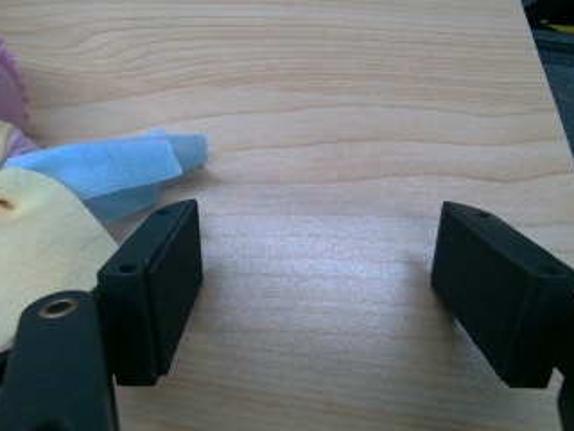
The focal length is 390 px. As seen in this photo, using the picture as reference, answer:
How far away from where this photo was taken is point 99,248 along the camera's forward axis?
0.077 metres

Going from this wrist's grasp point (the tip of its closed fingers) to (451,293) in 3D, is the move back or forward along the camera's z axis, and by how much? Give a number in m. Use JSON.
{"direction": "back", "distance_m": 0.026}

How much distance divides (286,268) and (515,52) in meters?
0.124

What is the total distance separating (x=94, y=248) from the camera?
0.077 metres

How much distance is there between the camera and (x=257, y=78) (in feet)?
0.464

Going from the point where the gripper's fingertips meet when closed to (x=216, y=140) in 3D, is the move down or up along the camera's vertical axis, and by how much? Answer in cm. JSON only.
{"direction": "up", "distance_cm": 3.1}

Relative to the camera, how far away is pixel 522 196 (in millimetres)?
118

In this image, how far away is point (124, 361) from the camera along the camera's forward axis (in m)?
0.062

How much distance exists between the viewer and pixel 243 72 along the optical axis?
143 millimetres

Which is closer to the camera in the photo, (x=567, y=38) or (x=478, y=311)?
(x=478, y=311)

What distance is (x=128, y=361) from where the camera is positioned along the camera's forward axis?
0.062m

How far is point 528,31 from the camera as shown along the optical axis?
0.508 ft

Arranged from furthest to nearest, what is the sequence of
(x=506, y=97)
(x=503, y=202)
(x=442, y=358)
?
(x=506, y=97), (x=503, y=202), (x=442, y=358)

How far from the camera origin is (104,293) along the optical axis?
60 mm

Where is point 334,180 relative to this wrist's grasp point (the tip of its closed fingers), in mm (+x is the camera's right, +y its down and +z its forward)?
(6, -17, 8)

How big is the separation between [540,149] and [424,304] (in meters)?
0.069

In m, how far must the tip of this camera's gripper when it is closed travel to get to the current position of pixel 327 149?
0.031

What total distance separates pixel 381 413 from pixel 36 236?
0.084m

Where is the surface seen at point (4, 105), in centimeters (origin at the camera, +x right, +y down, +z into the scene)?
(-7.3, -2.8, 10.0)

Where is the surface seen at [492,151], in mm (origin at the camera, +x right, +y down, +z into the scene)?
(67, -21, 126)

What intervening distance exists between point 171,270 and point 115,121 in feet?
0.272

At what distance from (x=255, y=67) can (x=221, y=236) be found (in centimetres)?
6.9

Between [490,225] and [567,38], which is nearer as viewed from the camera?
[490,225]

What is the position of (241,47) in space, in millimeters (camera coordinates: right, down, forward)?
(-18, -64, 149)

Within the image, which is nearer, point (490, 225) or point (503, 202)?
point (490, 225)

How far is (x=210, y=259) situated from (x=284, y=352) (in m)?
0.032

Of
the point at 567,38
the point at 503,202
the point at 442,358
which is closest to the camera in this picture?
the point at 442,358
